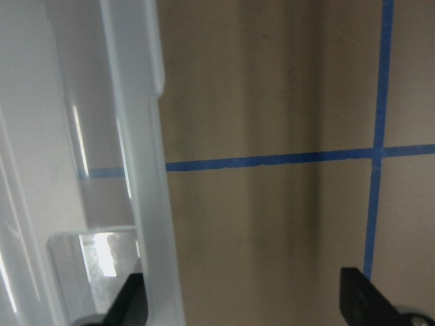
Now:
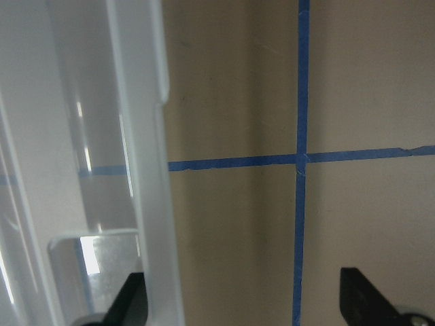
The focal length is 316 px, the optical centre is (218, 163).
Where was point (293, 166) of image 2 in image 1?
[369, 160]
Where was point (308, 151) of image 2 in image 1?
[385, 145]
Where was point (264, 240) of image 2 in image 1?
[334, 237]
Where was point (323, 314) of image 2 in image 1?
hidden
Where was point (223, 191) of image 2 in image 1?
[296, 187]
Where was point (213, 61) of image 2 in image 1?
[292, 53]
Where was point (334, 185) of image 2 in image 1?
[409, 179]
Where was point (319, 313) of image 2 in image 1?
hidden
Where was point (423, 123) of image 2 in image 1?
out of view
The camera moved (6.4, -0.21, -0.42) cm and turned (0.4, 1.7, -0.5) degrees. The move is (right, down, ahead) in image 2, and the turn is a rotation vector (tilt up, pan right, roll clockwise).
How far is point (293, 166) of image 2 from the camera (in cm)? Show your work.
Same point in image 1: (369, 160)
Lens distortion: small
Corrected for the turn = (369, 160) rotated by (-0.4, -1.7, 0.5) degrees = (358, 163)
Parallax in x = 358 - 293 = 65 px
Pixels from centre = 358 - 218 = 140 px
Depth = (focal length × move right - pixels from centre × move ahead) / parallax = (316 × 6.4 - 140 × (-0.42)) / 65 = (2022.4 - (-58.8)) / 65 = 2081.2 / 65 = 32.0 cm
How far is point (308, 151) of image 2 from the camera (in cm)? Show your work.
Same point in image 1: (385, 145)
Lens distortion: small
Corrected for the turn = (385, 145) rotated by (-0.4, -1.7, 0.5) degrees = (373, 149)
Parallax in x = 373 - 308 = 65 px
Pixels from centre = 373 - 218 = 155 px
Depth = (focal length × move right - pixels from centre × move ahead) / parallax = (316 × 6.4 - 155 × (-0.42)) / 65 = (2022.4 - (-65.1)) / 65 = 2087.5 / 65 = 32.1 cm
